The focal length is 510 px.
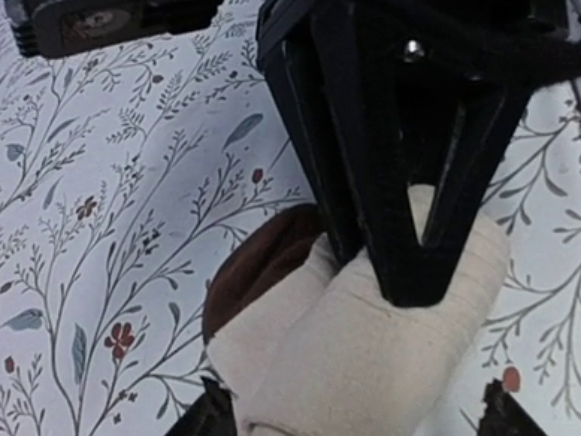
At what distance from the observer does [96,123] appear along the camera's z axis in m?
0.304

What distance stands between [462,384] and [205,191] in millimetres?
140

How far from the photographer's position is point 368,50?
0.360 feet

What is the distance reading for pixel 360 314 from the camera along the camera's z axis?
4.70 inches

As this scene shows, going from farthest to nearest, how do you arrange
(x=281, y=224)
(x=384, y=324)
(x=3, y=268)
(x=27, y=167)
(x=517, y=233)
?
(x=27, y=167) → (x=3, y=268) → (x=281, y=224) → (x=517, y=233) → (x=384, y=324)

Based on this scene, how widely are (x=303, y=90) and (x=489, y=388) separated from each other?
0.100m

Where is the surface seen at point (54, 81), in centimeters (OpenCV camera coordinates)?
(-19.4, -10.4, 37.4)

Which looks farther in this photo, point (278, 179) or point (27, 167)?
point (27, 167)

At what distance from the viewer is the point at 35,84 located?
386mm

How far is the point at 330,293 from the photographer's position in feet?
0.419

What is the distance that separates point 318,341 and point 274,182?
0.109 m

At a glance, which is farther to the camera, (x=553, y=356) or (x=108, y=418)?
(x=108, y=418)

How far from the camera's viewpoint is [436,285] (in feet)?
0.406

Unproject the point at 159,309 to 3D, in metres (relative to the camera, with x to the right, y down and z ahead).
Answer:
(-0.053, 0.037, 0.199)

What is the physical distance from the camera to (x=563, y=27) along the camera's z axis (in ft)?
0.373

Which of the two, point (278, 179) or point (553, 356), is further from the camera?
point (278, 179)

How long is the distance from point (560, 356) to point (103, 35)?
0.506 feet

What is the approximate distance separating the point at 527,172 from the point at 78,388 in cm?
19.5

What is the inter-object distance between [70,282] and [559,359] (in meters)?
0.205

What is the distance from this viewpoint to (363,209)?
0.397ft

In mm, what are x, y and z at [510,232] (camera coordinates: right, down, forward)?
(75, 6, 163)

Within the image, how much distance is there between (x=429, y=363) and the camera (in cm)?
11.9

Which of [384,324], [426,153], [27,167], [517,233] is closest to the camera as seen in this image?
[384,324]
